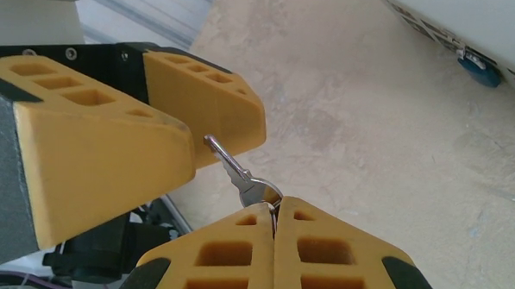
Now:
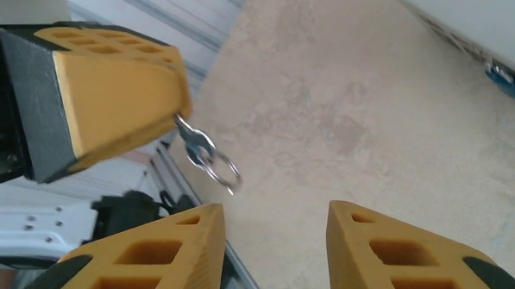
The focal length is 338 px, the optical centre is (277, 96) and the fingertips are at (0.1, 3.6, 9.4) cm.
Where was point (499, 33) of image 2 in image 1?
[471, 18]
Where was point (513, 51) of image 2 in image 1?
[486, 37]
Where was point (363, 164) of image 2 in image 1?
[339, 158]
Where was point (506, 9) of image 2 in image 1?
out of view
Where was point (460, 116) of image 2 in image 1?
[434, 107]
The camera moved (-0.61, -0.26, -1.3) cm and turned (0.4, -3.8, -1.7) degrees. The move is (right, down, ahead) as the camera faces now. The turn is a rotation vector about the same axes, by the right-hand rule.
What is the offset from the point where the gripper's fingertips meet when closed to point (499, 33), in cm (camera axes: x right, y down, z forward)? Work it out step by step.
In image 1: (471, 18)
Lens distortion: small
Without the rotation = (471, 18) rotated by (-0.4, 3.8, 1.7) degrees = (504, 24)
Parallax in y = 24 − 33 = -9 px, too small to triangulate
Depth ≈ 20.2 cm
Right of the camera = (x − centre x) × depth ÷ focal length = (499 − 277) × 20.2 ÷ 338 = 13.3 cm
Down from the camera = (y − centre y) × depth ÷ focal length = (33 − 96) × 20.2 ÷ 338 = -3.8 cm
Offset = (right, down, depth) − fingertips = (13.3, -3.8, 20.2) − (0.1, 3.6, 9.4) = (13.2, -7.4, 10.8) cm
Would the fingertips close on that exact spot? no
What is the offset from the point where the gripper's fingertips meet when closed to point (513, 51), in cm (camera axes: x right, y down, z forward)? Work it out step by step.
In image 1: (486, 37)
Lens distortion: small
Without the rotation = (486, 37) rotated by (-0.4, 3.8, 1.7) degrees = (520, 44)
Parallax in x = 520 − 513 = 7 px, too small to triangulate
Depth ≈ 19.2 cm
Right of the camera ≈ 13.6 cm
Down from the camera ≈ -2.6 cm
Offset = (right, down, depth) − fingertips = (13.6, -2.6, 19.2) − (0.1, 3.6, 9.4) = (13.5, -6.2, 9.8) cm
Would the fingertips close on that exact spot? no
